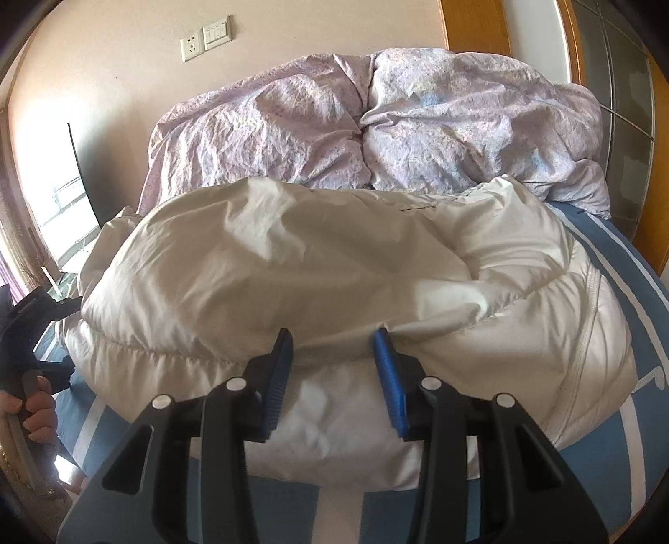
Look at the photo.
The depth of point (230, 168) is 439 millimetres.
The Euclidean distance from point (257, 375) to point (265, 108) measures 503 millimetres.
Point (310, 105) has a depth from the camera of 421 millimetres.
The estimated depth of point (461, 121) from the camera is 361 millimetres.
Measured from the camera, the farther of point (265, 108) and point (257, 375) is point (265, 108).
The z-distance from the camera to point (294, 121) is 430 millimetres.
